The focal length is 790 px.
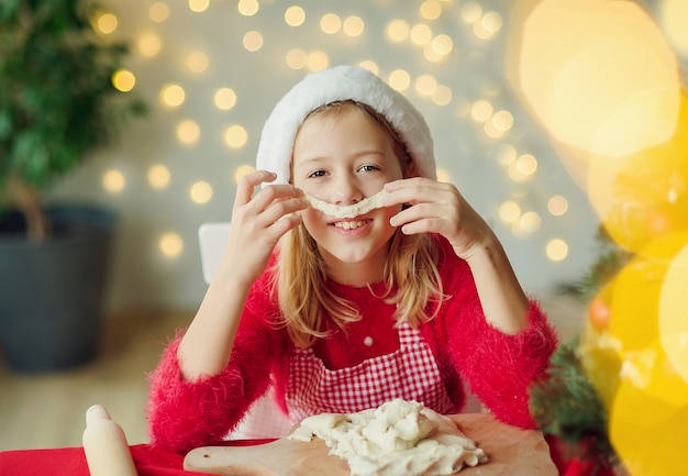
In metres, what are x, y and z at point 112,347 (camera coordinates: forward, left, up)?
(3.00, 0.87, -0.42)

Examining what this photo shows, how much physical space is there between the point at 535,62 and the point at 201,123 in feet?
4.21

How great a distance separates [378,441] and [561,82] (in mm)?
2140

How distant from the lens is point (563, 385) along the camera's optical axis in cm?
59

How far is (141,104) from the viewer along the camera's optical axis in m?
2.77

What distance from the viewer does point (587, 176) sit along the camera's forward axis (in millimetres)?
3078

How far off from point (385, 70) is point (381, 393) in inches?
75.4

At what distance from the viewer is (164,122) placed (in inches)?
121

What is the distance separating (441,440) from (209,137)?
7.58 feet

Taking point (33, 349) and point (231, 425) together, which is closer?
point (231, 425)

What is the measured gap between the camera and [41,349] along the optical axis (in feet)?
9.14

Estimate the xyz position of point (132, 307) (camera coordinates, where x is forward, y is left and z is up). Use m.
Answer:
(3.28, 0.87, -0.29)

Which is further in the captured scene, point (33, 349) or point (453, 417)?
point (33, 349)

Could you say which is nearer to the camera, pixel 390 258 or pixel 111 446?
pixel 111 446

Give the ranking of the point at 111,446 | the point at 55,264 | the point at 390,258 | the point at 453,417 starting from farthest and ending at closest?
the point at 55,264, the point at 390,258, the point at 453,417, the point at 111,446

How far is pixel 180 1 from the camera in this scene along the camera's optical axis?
2955 millimetres

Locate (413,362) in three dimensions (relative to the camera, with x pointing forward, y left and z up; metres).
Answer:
(1.33, -0.12, -0.21)

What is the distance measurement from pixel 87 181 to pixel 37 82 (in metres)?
0.67

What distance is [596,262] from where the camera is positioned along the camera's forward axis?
53 cm

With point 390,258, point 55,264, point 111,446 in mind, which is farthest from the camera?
point 55,264

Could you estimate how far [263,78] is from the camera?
9.90ft

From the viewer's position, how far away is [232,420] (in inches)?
45.1

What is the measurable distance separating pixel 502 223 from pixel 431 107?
54 cm
